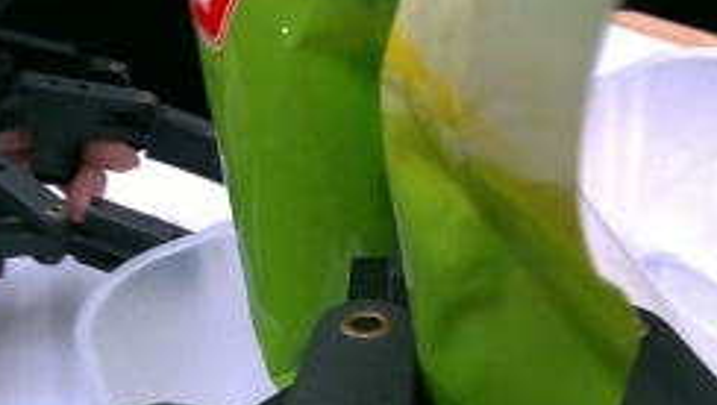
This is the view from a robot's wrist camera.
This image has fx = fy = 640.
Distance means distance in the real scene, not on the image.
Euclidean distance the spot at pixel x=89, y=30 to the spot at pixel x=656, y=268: 834 mm
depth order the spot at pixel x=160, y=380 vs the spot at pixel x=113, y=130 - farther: the spot at pixel x=113, y=130
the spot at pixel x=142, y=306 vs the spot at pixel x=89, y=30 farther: the spot at pixel x=89, y=30
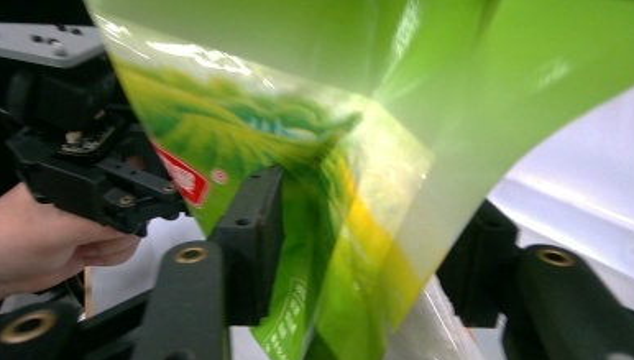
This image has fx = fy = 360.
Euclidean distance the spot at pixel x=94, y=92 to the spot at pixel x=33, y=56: 31 mm
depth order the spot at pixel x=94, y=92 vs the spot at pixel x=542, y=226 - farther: the spot at pixel x=542, y=226
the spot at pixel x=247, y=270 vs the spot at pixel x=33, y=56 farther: the spot at pixel x=33, y=56
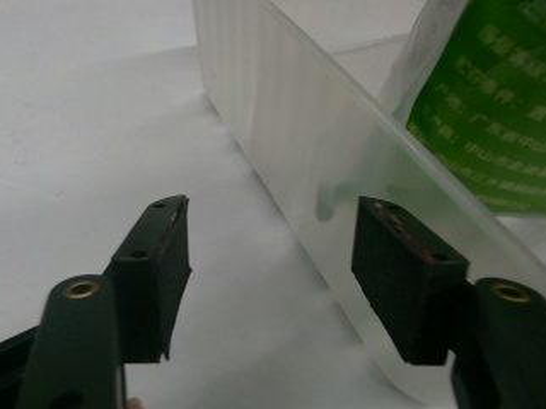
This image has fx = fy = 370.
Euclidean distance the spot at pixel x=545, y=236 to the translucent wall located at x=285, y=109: 144 mm
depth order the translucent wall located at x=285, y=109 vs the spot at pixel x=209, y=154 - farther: the spot at pixel x=209, y=154
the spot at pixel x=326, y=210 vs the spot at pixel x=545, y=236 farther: the spot at pixel x=545, y=236
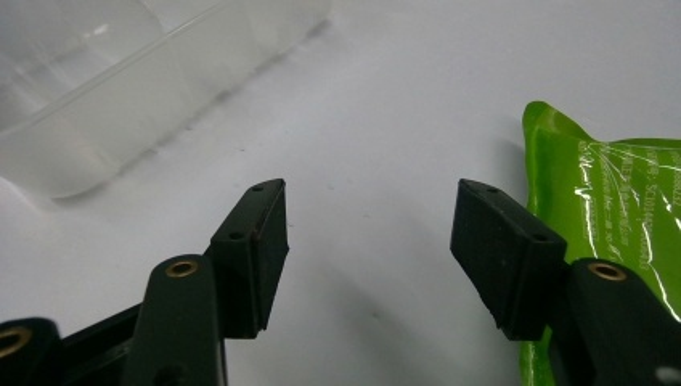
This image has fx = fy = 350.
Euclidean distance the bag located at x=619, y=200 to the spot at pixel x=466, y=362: 85 mm
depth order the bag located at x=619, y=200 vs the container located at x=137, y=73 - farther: the container
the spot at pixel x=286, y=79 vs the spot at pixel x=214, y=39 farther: the spot at pixel x=286, y=79
